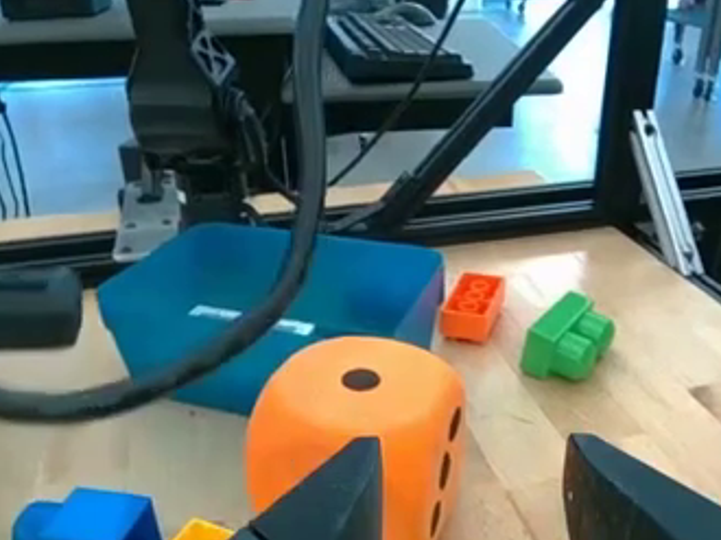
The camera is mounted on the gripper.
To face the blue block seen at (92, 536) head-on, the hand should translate 14 cm left and 12 cm down.
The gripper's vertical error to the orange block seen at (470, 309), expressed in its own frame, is 9 cm down.
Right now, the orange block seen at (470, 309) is 38 cm from the gripper tips.
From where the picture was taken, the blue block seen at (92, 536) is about 29 cm away.
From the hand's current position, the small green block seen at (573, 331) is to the right.
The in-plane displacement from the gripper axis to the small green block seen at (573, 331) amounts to 10 cm right and 10 cm down.
